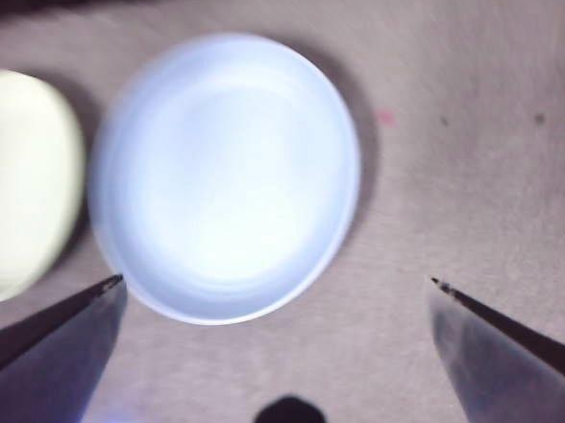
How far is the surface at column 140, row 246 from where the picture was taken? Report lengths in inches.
13.5
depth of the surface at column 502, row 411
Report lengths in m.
0.087
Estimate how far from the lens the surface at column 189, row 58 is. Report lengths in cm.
33.9
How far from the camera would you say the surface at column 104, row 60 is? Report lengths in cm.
37.8
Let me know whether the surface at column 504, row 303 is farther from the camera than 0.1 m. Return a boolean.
true
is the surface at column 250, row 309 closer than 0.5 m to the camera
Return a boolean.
true
